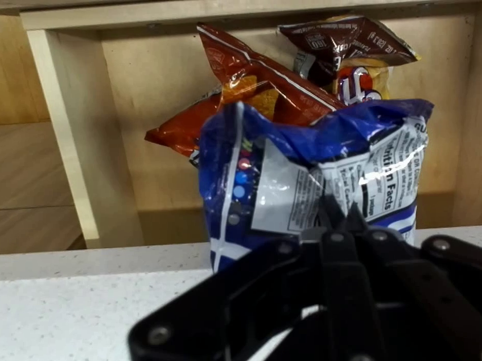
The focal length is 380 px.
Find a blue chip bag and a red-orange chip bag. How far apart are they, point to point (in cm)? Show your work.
Blue chip bag: at (273, 165), depth ~ 15.3 cm
Red-orange chip bag: at (257, 81), depth ~ 29.1 cm
Offset in the image plane ~ 7.3 cm
Depth offset = 29.1 - 15.3 = 13.8 cm
Total distance = sqrt(offset in the image plane**2 + depth offset**2) = sqrt(7.3**2 + 13.8**2) = 15.6 cm
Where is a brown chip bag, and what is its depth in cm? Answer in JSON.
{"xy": [351, 49], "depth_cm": 30.4}
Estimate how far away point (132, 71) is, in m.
0.361
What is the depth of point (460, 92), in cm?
36.1
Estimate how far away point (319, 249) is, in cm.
12.3
